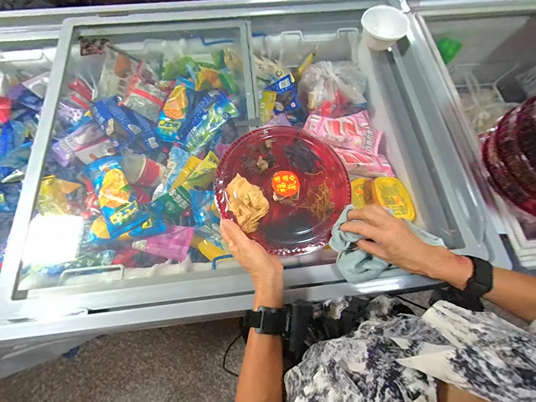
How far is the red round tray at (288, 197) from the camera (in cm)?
45.0
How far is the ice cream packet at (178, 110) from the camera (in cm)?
64.2
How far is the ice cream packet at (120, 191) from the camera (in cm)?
54.9
